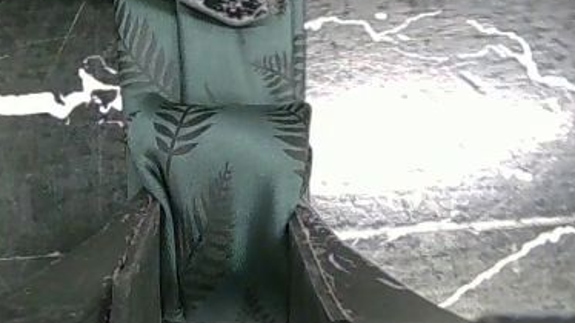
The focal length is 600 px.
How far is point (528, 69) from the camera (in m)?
0.169
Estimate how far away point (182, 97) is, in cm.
16.5
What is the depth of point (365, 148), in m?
0.167
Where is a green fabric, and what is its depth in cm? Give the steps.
Position in the image: (212, 93)
Edges: (120, 45), (303, 37)
Apparent size = sqrt((303 - 120)^2 + (45 - 37)^2) = 183 px
Real size: about 5.1 cm
Depth = focal length * real size / apparent size = 600 * 5.1 / 183 = 16.7 cm
